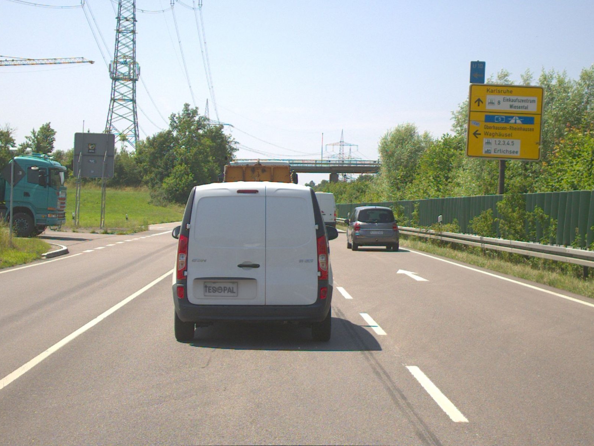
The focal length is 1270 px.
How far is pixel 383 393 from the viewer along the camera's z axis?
10.5m

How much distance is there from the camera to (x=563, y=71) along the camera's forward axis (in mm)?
43999

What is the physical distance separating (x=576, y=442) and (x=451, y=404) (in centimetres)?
162

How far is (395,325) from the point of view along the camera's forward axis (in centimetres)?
1642

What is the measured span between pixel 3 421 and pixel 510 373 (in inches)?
196

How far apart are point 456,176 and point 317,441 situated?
55.3m

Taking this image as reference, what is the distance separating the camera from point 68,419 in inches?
358

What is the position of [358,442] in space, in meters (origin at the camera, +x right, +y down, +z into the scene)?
(0.40, 1.42, 8.33)

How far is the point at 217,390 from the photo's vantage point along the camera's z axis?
10.6m

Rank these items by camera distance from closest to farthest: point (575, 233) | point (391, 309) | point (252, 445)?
1. point (252, 445)
2. point (391, 309)
3. point (575, 233)

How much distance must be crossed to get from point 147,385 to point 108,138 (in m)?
63.3

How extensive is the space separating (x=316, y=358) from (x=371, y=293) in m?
9.54

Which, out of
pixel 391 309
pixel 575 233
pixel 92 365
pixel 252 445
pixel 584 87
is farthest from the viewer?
pixel 584 87

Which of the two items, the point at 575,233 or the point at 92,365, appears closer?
the point at 92,365

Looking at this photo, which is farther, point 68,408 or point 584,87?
point 584,87

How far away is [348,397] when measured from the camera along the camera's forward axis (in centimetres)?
1032

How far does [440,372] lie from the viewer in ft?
38.9

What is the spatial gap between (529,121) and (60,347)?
31.7 m

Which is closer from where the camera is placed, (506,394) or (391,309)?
(506,394)

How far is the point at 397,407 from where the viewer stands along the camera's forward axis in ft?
32.4

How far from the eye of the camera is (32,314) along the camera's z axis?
1756 centimetres

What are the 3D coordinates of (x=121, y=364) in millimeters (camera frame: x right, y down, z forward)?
(-1676, 1342, 12164)

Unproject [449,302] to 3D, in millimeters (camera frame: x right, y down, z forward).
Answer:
(2465, 1280, 20671)
